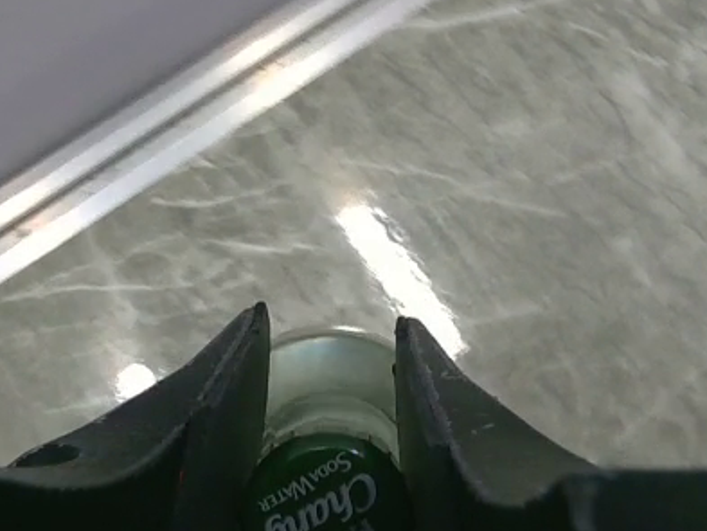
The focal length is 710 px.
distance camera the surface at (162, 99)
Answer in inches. approx. 12.5 in
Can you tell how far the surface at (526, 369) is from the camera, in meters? approx. 0.280 m
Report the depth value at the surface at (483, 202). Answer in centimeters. approx. 28.8 cm
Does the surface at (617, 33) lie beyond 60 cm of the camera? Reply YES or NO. NO
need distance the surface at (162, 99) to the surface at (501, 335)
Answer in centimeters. approx. 18.2 cm
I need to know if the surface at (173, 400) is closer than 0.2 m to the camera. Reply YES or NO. YES
